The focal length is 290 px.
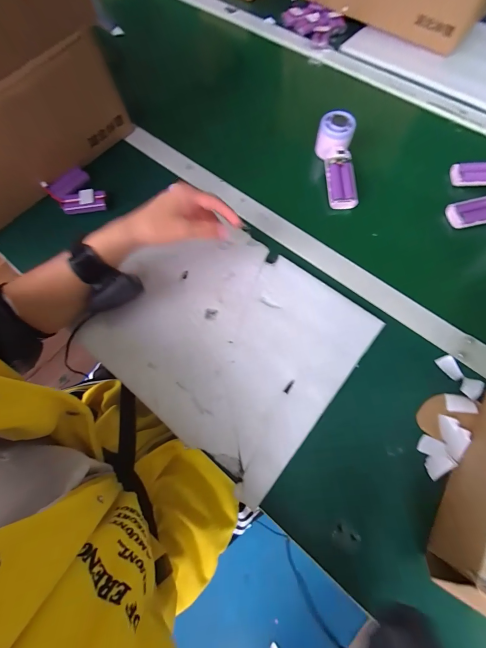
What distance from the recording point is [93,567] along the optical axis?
222mm

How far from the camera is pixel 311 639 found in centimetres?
77.5

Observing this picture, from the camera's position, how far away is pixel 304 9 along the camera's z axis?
653 millimetres

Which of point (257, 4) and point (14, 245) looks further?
point (257, 4)

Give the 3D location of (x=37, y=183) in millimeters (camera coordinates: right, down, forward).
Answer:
(-325, -222, 453)

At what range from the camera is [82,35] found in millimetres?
379

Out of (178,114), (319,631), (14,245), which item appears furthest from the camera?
(178,114)

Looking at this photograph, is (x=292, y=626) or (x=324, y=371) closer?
(x=324, y=371)

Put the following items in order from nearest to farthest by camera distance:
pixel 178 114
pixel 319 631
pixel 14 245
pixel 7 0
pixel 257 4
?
pixel 7 0 < pixel 14 245 < pixel 257 4 < pixel 319 631 < pixel 178 114

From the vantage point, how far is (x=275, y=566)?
918 millimetres

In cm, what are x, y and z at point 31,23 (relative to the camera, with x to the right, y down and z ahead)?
(-25.0, -35.4, 33.8)

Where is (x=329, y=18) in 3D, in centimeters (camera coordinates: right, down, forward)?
(19.1, -67.3, 63.1)

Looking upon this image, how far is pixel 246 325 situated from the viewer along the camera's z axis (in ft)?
1.29

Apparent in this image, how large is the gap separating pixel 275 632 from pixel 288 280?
1.01 m

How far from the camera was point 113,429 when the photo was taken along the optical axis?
1.480ft

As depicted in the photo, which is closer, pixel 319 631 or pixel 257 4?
pixel 257 4

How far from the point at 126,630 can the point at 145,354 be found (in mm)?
252

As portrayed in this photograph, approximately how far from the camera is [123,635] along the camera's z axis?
0.20 m

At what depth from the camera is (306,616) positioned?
2.649 ft

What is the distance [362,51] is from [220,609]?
59.43 inches

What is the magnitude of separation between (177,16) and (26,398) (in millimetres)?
1052

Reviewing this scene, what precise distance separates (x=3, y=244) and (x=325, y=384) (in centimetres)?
55.0

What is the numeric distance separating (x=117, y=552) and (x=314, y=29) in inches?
38.37
